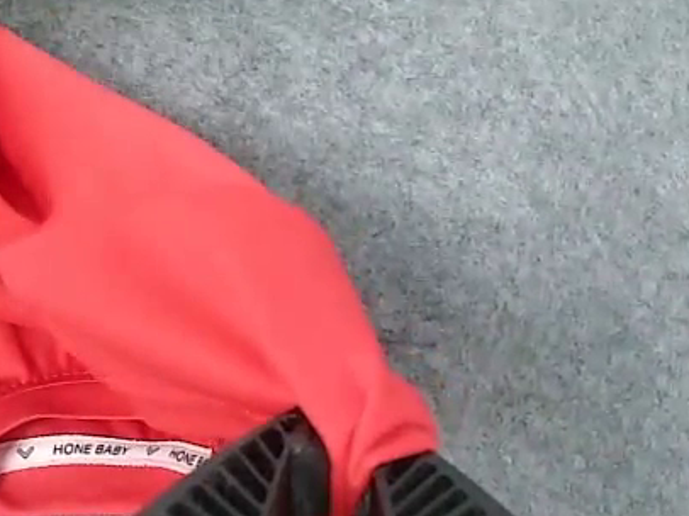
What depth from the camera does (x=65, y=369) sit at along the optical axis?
23.2cm

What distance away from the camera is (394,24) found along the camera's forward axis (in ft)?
1.10

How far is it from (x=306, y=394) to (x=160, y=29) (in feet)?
0.72

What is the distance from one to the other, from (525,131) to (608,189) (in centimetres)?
4.6

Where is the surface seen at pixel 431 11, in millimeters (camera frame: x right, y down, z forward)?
(39, -108, 342)

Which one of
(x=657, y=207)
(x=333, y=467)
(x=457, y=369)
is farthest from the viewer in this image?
(x=657, y=207)

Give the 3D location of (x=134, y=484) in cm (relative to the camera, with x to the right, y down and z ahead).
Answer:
(-6.2, 6.7, 22.9)

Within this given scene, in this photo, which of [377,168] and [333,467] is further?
[377,168]

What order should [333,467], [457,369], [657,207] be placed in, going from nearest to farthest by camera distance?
[333,467] < [457,369] < [657,207]

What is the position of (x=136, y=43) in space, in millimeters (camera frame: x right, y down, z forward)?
(-80, -83, 310)

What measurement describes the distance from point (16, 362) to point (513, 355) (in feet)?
0.60

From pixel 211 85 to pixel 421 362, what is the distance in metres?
0.14

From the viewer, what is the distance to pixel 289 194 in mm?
307

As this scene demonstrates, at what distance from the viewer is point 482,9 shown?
347 mm

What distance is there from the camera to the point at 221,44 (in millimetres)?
317

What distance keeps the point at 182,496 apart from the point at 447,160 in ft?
0.79

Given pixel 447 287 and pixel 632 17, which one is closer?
pixel 447 287

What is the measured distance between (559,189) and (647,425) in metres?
0.11

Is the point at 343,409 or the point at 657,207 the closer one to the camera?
the point at 343,409

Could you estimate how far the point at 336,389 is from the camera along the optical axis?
13.4 centimetres

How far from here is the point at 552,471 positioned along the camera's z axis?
11.74 inches

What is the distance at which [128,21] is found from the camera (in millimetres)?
311

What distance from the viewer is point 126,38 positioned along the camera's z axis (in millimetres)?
309
